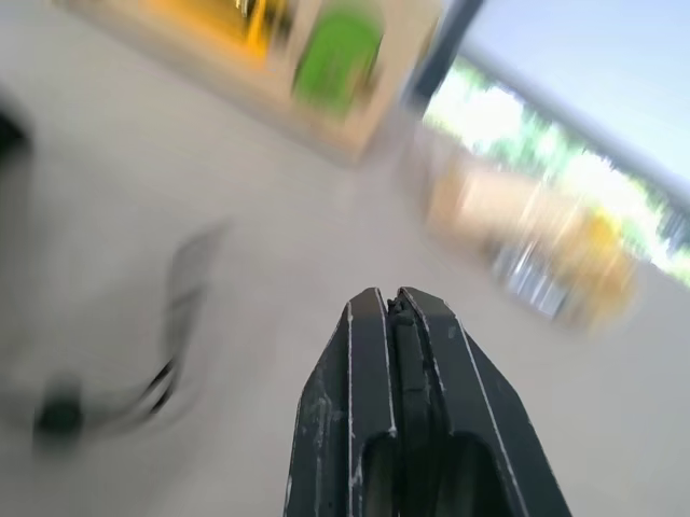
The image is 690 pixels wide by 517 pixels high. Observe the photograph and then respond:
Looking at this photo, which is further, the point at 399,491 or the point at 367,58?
the point at 367,58

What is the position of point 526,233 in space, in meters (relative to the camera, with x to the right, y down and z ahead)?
(0.134, -0.018, 0.303)

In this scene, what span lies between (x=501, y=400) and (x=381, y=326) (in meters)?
0.023

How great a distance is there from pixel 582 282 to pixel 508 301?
2.11 inches

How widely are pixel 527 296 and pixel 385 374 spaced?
294 millimetres

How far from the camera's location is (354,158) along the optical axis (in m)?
0.369

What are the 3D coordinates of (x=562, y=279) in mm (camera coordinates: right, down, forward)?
(164, 15, 311)

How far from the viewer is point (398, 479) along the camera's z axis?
5.9cm

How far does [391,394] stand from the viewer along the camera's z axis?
62mm

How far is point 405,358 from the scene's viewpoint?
70 millimetres

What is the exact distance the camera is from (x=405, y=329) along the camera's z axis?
7.5cm

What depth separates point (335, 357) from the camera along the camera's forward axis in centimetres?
6.9

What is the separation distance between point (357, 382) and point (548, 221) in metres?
0.287

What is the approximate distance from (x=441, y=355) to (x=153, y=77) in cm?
33.9

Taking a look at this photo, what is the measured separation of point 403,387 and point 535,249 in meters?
0.275

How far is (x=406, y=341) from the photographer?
7.3cm

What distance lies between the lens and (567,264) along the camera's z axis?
307 millimetres

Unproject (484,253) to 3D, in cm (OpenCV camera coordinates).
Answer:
(11.2, -0.4, 32.8)

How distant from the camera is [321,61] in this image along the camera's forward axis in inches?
11.32
